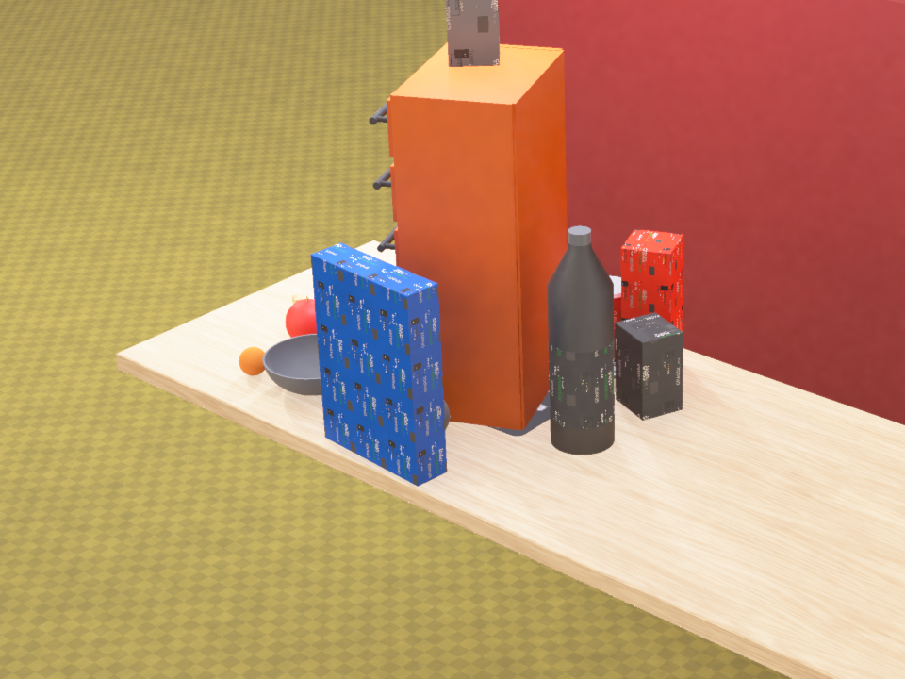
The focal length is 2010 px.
Is the ball at pixel [252, 361] nearer than 4.6 ft to the camera or not? Return JSON. -> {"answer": false}
Is the bottle at pixel [581, 350] nearer than 20 ft to the camera or not? Return JSON. -> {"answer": true}
Is the box at pixel [380, 362] nearer than 4 ft to the camera or not? Return JSON. -> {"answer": false}
Is pixel [571, 332] nearer than 4.9 ft to the camera or not? Return JSON. -> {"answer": false}
